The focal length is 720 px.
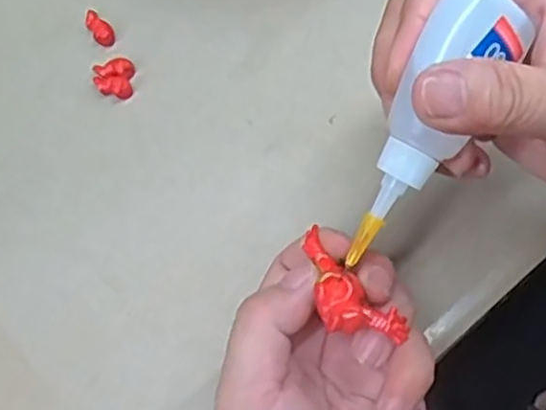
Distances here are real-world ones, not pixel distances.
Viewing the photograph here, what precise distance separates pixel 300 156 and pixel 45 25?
13.9 cm

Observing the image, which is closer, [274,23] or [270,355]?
[270,355]

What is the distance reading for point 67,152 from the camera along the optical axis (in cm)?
32.4

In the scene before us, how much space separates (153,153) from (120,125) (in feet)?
0.070

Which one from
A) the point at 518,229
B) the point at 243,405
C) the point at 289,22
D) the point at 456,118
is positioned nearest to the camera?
the point at 456,118

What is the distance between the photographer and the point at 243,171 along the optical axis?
312 mm

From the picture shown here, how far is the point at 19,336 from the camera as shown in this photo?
0.978 ft

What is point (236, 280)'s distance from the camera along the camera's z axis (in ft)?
0.979

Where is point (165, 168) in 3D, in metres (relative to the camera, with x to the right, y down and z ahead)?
(-0.047, -0.016, 0.317)

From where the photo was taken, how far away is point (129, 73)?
0.333 meters

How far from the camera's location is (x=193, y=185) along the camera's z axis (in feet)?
1.027

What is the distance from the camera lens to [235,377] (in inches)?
8.98

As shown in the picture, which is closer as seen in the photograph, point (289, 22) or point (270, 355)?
point (270, 355)

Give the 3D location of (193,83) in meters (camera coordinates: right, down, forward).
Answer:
(-0.036, -0.055, 0.333)

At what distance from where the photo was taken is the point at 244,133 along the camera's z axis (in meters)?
0.319

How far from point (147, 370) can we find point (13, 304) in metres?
0.064

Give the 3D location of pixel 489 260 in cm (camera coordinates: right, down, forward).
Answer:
(9.0, 2.3, 29.6)

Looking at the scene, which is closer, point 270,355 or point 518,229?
point 270,355

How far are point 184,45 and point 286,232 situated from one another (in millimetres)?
105

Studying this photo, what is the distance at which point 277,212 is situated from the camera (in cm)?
30.4

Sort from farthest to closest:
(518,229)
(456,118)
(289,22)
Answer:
1. (289,22)
2. (518,229)
3. (456,118)

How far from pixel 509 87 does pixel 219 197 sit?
144 mm

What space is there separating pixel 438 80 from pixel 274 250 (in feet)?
0.405
